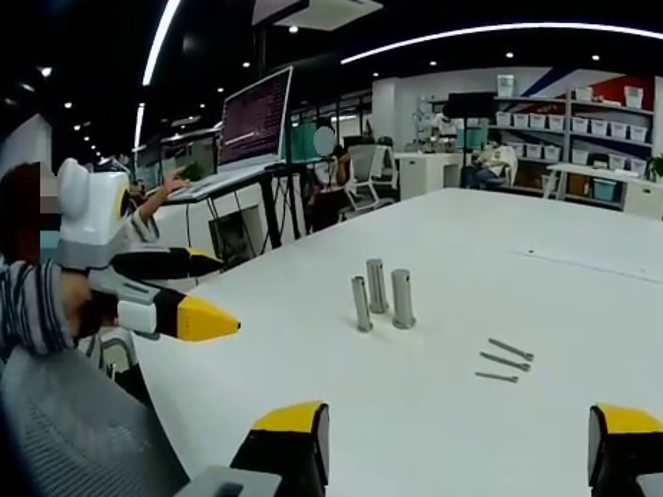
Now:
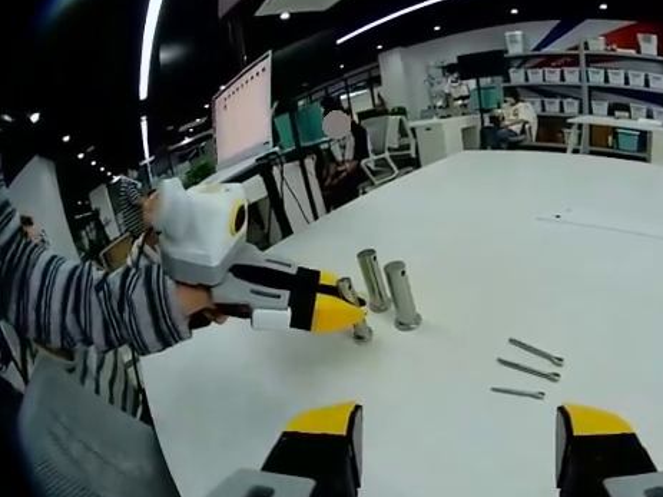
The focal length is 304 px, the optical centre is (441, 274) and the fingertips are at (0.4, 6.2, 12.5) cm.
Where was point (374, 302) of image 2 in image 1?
[374, 305]
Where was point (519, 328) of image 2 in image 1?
[496, 332]
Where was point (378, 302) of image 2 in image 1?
[378, 306]
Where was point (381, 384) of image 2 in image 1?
[380, 372]
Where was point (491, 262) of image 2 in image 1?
[474, 283]
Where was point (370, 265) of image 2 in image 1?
[376, 272]
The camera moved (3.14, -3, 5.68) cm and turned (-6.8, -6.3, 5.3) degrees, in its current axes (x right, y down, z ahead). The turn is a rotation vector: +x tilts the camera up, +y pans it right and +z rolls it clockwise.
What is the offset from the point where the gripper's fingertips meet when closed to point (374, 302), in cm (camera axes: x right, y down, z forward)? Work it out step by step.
In image 1: (374, 305)
Lens distortion: small
With the camera's turn undone = (374, 305) rotated by (6.8, 6.3, -5.3) degrees = (410, 273)
Parallax in x = 410 - 374 = 36 px
Pixels from centre = 410 - 441 = -31 px
Depth = (focal length * move right - pixels from centre * move ahead) / parallax = (304 * 3.14 - (-31) * 5.68) / 36 = (954.56 - (-176.08)) / 36 = 1130.64 / 36 = 31.4 cm
Right of the camera: about -7.1 cm
Down from the camera: about 3.0 cm
From the fingertips = (right, down, depth) - fingertips = (-7.1, 3.0, 31.4) - (0.4, 6.2, 12.5) = (-7.5, -3.2, 18.9) cm
Between the fingers? no
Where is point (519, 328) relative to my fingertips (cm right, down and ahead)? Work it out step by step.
In image 1: (496, 332)
Lens distortion: small
With the camera's turn undone = (496, 332) rotated by (6.8, 6.3, -5.3) degrees = (534, 289)
Parallax in y = 289 - 328 = -39 px
Pixels from centre = 289 - 274 = 15 px
Depth = (focal length * move down - pixels from centre * move ahead) / parallax = (304 * (-3) - 15 * 5.68) / (-39) = (-912 - 85.2) / (-39) = -997.2 / (-39) = 25.6 cm
Right of the camera: about 6.7 cm
Down from the camera: about 4.7 cm
From the fingertips = (right, down, depth) - fingertips = (6.7, 4.7, 25.6) - (0.4, 6.2, 12.5) = (6.3, -1.5, 13.1) cm
Between the fingers? no
